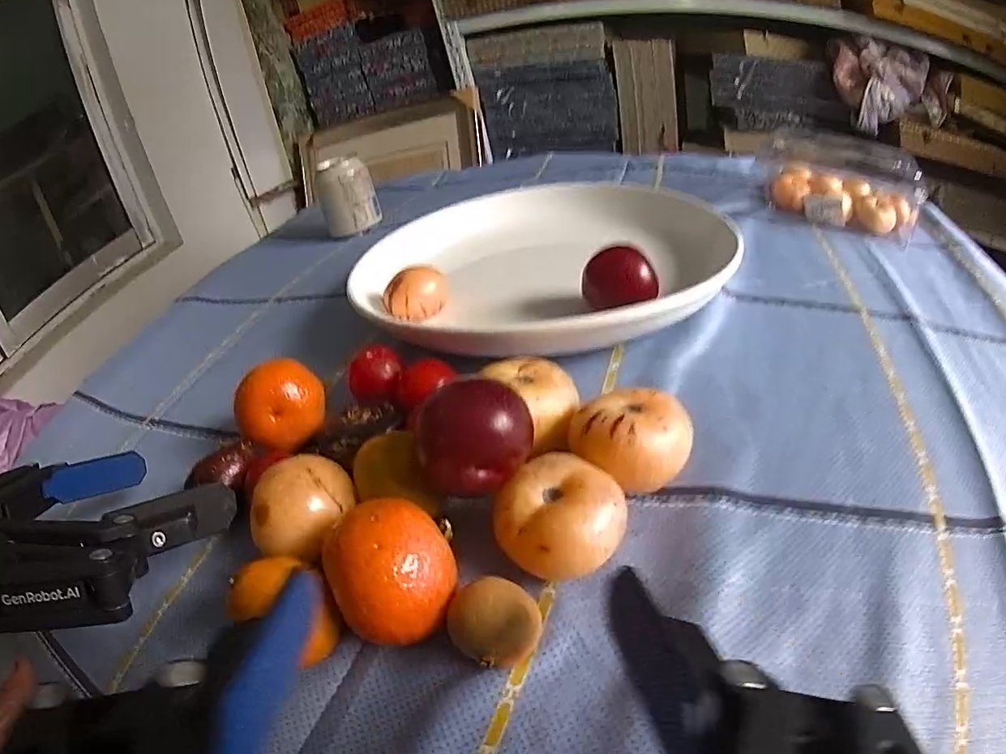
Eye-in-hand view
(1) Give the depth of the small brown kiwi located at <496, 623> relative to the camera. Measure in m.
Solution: Estimated at 0.13 m.
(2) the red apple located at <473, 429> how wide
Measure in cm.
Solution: Around 4 cm, I'd say.
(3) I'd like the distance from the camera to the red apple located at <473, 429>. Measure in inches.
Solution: The depth is 6 in.
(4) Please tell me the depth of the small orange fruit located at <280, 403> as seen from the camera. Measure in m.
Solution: 0.22 m.
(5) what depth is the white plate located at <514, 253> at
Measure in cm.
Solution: It's about 36 cm away.
